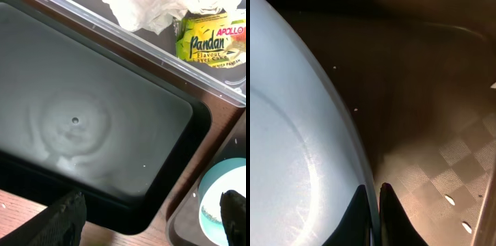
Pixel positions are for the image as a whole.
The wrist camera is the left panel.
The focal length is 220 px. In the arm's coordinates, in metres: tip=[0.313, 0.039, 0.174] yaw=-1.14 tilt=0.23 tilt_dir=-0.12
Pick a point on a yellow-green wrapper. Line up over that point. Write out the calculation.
Yellow-green wrapper: pixel (239, 34)
Where the gripper would land: (132, 112)
Gap right in the image ≈ 0.119 m
Gap up in the image ≈ 0.091 m
Image right, in the arm's axes = (cos(yaw), sin(yaw)) = (cos(-1.14), sin(-1.14)) = (0.418, -0.909)
Image up, in the arm's axes = (-sin(yaw), cos(yaw)) = (0.909, 0.418)
Move = gap right × image right + gap up × image up = 0.119 × (0.418, -0.909) + 0.091 × (0.909, 0.418) = (0.132, -0.070) m
New position = tip + move = (0.313, 0.039) + (0.132, -0.070) = (0.445, -0.031) m
Distance to move = √(0.132² + (-0.070)²) = 0.149 m
Lined up before moving (within 0.02 m)? 0.149 ≥ 0.02, so no
